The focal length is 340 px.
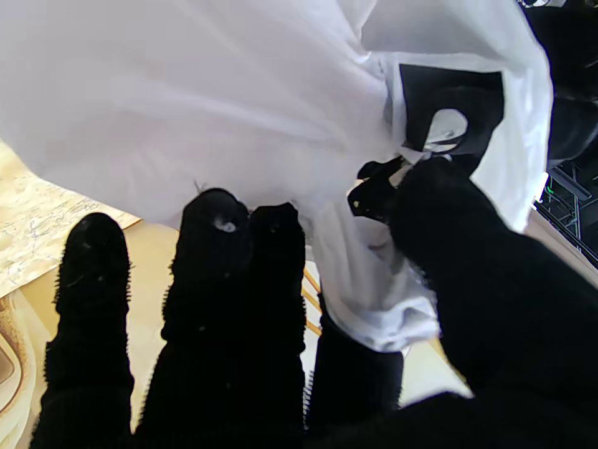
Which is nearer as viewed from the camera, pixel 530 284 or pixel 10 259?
pixel 530 284

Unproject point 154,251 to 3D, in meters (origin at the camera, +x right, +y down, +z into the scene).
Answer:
(-0.217, 0.041, 0.495)

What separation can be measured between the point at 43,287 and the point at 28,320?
44mm

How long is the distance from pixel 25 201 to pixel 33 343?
172 millimetres

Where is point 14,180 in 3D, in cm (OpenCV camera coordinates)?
(-23.5, -3.6, 26.0)

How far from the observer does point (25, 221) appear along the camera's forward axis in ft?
1.002

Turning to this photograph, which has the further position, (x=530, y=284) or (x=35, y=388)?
(x=35, y=388)

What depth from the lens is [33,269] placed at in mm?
374

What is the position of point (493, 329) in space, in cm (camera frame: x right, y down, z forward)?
(3.2, 1.8, 6.0)

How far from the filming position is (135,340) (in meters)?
0.401

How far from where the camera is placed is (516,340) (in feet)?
0.187

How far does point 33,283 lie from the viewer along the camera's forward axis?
0.390 m

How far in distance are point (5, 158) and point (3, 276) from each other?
0.576 feet

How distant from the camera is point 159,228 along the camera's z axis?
52.3cm

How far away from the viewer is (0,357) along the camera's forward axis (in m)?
0.331

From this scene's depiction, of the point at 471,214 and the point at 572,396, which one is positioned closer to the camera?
the point at 572,396

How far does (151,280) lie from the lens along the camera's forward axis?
46.1 cm

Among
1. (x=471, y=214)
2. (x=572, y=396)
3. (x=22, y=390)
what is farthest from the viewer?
(x=22, y=390)

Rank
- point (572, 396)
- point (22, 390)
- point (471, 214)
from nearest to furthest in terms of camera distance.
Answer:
1. point (572, 396)
2. point (471, 214)
3. point (22, 390)

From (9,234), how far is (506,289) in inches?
15.53

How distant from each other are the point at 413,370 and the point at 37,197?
0.561 m

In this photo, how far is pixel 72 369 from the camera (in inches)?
3.48

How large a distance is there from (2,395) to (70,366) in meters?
0.347
